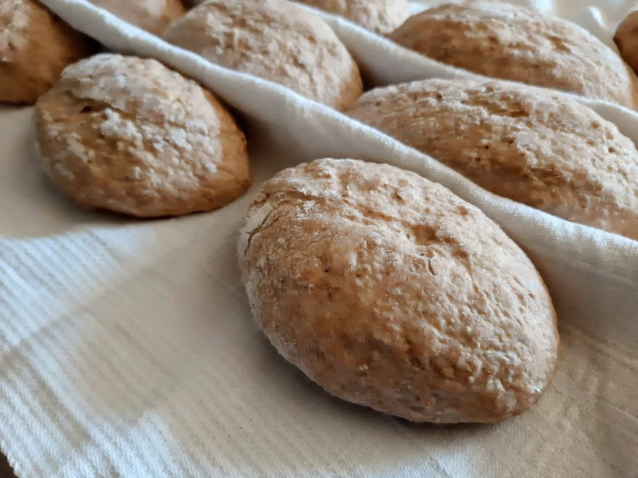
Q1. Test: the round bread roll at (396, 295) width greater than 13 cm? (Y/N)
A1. N

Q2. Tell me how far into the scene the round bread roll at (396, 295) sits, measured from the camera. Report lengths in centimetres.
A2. ~21 cm

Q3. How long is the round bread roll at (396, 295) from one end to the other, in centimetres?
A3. ~11 cm

